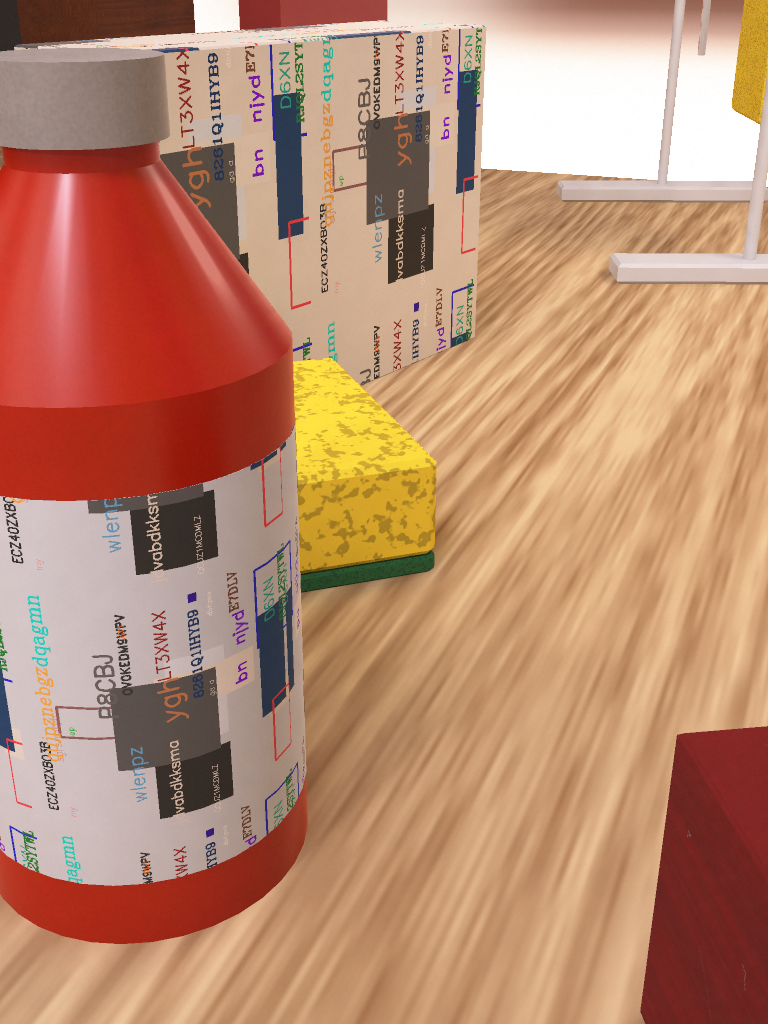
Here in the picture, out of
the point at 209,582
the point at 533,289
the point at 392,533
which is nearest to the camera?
the point at 209,582

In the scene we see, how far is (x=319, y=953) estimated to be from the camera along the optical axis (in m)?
0.230

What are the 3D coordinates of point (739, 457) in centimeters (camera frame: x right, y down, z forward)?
(13.7, -2.1, 45.6)

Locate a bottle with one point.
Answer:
(138,526)

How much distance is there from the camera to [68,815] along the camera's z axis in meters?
0.219

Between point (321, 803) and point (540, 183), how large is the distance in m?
0.814

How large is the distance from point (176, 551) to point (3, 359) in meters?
0.042

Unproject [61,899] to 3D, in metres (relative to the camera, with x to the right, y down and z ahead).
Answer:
(-0.063, 0.075, 0.229)

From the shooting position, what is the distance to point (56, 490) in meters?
0.190

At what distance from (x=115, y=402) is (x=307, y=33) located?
1.110 feet

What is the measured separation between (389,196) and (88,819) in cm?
35.3

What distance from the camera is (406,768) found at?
0.926 ft

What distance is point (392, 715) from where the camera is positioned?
0.990 feet

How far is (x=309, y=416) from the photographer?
387mm

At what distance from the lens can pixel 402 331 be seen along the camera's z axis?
1.783 ft

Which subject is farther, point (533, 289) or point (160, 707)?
point (533, 289)

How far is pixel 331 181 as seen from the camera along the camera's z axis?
1.563ft

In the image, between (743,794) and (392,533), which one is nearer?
(743,794)
